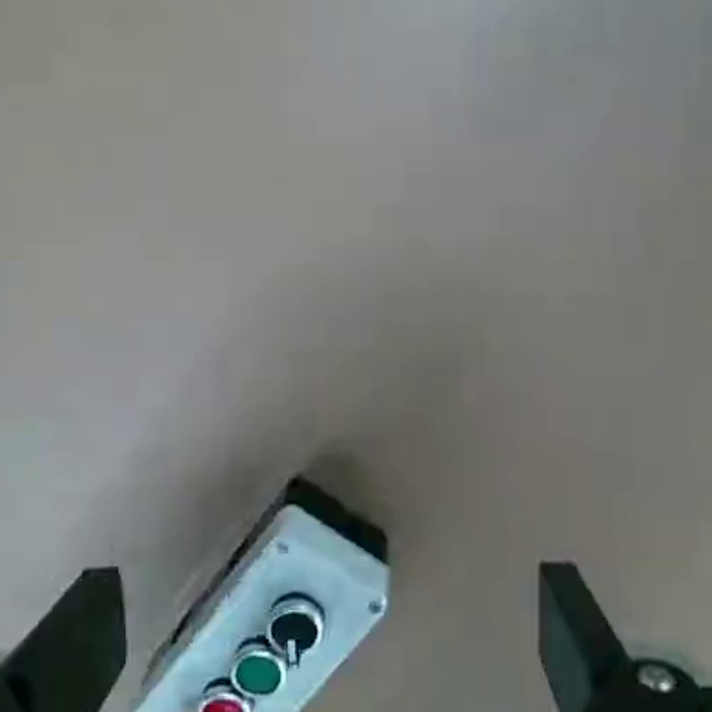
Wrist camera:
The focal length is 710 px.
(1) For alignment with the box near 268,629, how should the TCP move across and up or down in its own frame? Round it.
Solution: It's 5 cm left and 12 cm down.
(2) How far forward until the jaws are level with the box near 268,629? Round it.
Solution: Roughly 19 cm.
